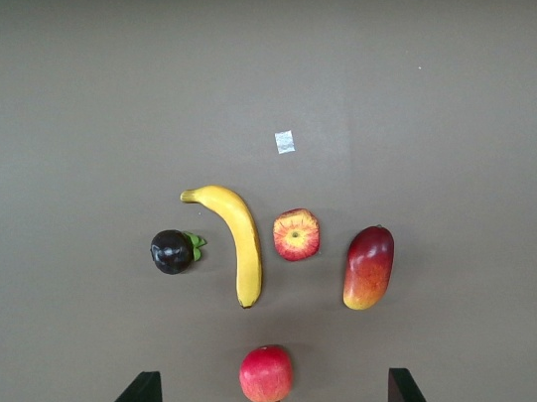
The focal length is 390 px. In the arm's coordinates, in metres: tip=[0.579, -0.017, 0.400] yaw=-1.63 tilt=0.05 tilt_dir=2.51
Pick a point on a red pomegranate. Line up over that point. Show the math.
Red pomegranate: pixel (267, 375)
Going straight down, the gripper lands at: (301, 247)
Gap right in the image ≈ -0.049 m
Gap up in the image ≈ -0.179 m
Image right, in the arm's axes = (cos(yaw), sin(yaw)) = (cos(-1.63), sin(-1.63)) = (-0.059, -0.998)
Image up, in the arm's axes = (-sin(yaw), cos(yaw)) = (0.998, -0.059)
Move = gap right * image right + gap up * image up = -0.049 * (-0.059, -0.998) + (-0.179) * (0.998, -0.059) = (-0.176, 0.059) m
Target = tip + move = (0.579, -0.017) + (-0.176, 0.059) = (0.403, 0.042) m
Length of the move = sqrt((-0.176)^2 + 0.059^2) = 0.186 m
Lined up to begin with (within 0.02 m)? 0.186 >= 0.02, so no
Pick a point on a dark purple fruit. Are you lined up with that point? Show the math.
Dark purple fruit: pixel (172, 251)
Going straight down, the gripper lands at: (301, 247)
Gap right in the image ≈ -0.175 m
Gap up in the image ≈ -0.005 m
Image right, in the arm's axes = (cos(yaw), sin(yaw)) = (cos(-1.63), sin(-1.63)) = (-0.059, -0.998)
Image up, in the arm's axes = (-sin(yaw), cos(yaw)) = (0.998, -0.059)
Move = gap right * image right + gap up * image up = -0.175 * (-0.059, -0.998) + (-0.005) * (0.998, -0.059) = (0.005, 0.175) m
Target = tip + move = (0.579, -0.017) + (0.005, 0.175) = (0.584, 0.158) m
Length of the move = sqrt(0.005^2 + 0.175^2) = 0.175 m
Lined up (within 0.02 m)? 0.175 >= 0.02, so no
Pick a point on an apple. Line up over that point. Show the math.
Apple: pixel (296, 235)
Going straight down, the gripper lands at: (301, 247)
Gap right in the image ≈ -0.006 m
Gap up in the image ≈ 0.016 m
Image right, in the arm's axes = (cos(yaw), sin(yaw)) = (cos(-1.63), sin(-1.63)) = (-0.059, -0.998)
Image up, in the arm's axes = (-sin(yaw), cos(yaw)) = (0.998, -0.059)
Move = gap right * image right + gap up * image up = -0.006 * (-0.059, -0.998) + 0.016 * (0.998, -0.059) = (0.016, 0.005) m
Target = tip + move = (0.579, -0.017) + (0.016, 0.005) = (0.595, -0.012) m
Length of the move = sqrt(0.016^2 + 0.005^2) = 0.017 m
Lined up to begin with (within 0.02 m)? 0.017 < 0.02, so yes
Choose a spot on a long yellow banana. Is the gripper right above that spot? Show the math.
Long yellow banana: pixel (242, 239)
Going straight down, the gripper lands at: (301, 247)
Gap right in the image ≈ -0.081 m
Gap up in the image ≈ 0.008 m
Image right, in the arm's axes = (cos(yaw), sin(yaw)) = (cos(-1.63), sin(-1.63)) = (-0.059, -0.998)
Image up, in the arm's axes = (-sin(yaw), cos(yaw)) = (0.998, -0.059)
Move = gap right * image right + gap up * image up = -0.081 * (-0.059, -0.998) + 0.008 * (0.998, -0.059) = (0.013, 0.080) m
Target = tip + move = (0.579, -0.017) + (0.013, 0.080) = (0.592, 0.063) m
Length of the move = sqrt(0.013^2 + 0.080^2) = 0.081 m
Lined up (within 0.02 m)? 0.081 >= 0.02, so no
